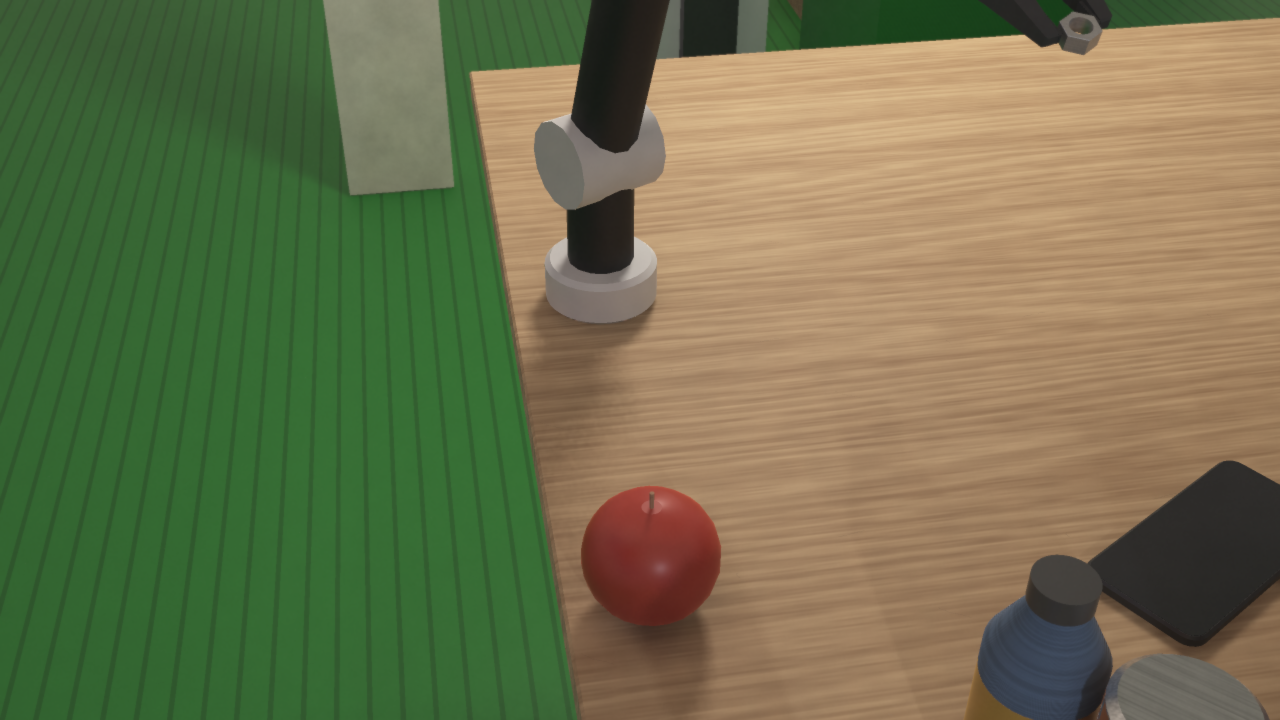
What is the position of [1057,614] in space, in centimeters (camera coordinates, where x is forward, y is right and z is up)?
(57.2, 17.7, -10.8)

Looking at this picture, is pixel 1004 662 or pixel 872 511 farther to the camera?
pixel 872 511

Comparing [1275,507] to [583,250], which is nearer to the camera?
[1275,507]

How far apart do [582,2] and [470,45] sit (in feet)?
1.214

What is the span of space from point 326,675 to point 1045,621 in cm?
122.9

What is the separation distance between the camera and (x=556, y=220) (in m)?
1.110

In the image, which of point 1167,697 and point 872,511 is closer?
point 1167,697

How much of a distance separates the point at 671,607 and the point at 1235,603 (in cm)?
31.9

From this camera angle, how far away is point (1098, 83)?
132.9 cm

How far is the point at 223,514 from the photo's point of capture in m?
1.872

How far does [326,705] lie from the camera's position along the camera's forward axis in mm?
1607

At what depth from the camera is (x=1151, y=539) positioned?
2.622ft

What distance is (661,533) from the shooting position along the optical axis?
28.12 inches

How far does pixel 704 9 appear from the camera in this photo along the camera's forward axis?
287.2 cm

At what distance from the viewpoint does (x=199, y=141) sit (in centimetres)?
277.0

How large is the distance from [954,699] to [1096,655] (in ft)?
0.459

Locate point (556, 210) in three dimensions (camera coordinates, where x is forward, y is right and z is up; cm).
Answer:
(112.3, -6.9, 12.4)
